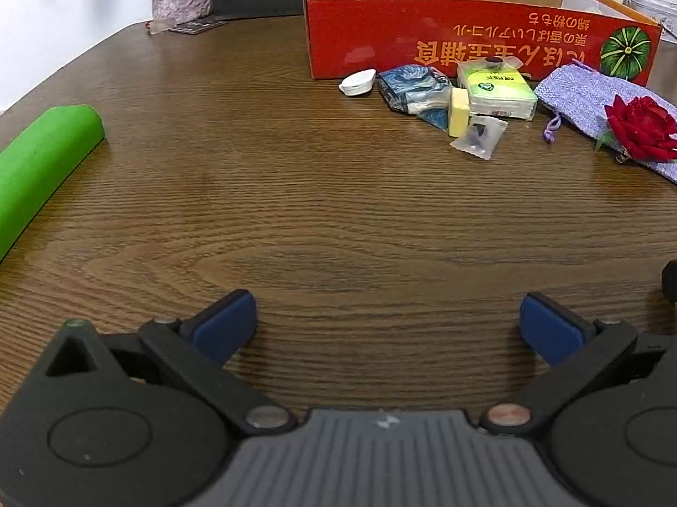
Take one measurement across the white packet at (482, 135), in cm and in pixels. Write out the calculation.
Physical size ≈ 2.1 cm
Opposite edges: (466, 127), (496, 143)
Size in the image = √((496 - 466)² + (143 - 127)²) = 34 px
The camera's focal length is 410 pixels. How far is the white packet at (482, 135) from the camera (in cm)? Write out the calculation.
Depth = focal length · physical size / size in the image = 410 · 2.1 / 34 = 25.3 cm
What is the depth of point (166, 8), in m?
0.523
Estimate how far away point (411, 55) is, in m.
0.323
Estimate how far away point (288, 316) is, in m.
0.155
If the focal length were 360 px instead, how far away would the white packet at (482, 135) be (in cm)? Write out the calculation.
Depth = focal length · physical size / size in the image = 360 · 2.1 / 34 = 22.2 cm
